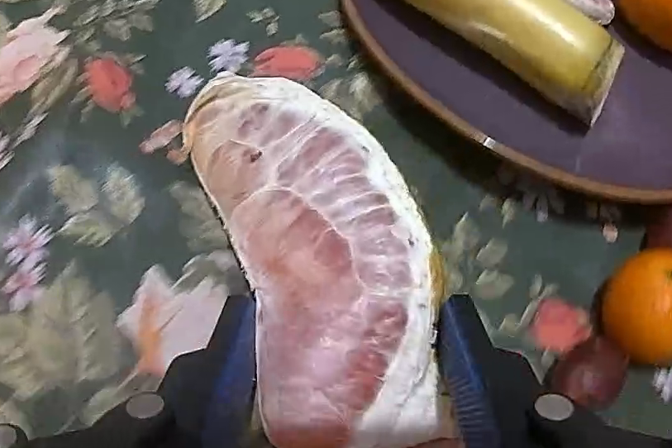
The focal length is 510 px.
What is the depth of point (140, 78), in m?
0.156
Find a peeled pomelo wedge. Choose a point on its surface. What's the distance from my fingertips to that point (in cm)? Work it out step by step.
Where the fingertips would meet: at (350, 315), depth ~ 13.1 cm
Peeled pomelo wedge: at (334, 262), depth ~ 11.7 cm
Ahead = object depth - fingertip depth = 11.7 - 13.1 = -1.4 cm
Right of the fingertips ~ -0.4 cm
Down from the fingertips ~ -1.6 cm
Straight-line distance = sqrt(ahead**2 + right**2 + down**2) = sqrt((-1.4)**2 + (-0.4)**2 + (-1.6)**2) = 2.2 cm
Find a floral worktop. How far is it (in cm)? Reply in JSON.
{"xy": [20, 146], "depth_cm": 13.3}
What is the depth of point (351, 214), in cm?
12.0
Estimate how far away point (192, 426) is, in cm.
7.3
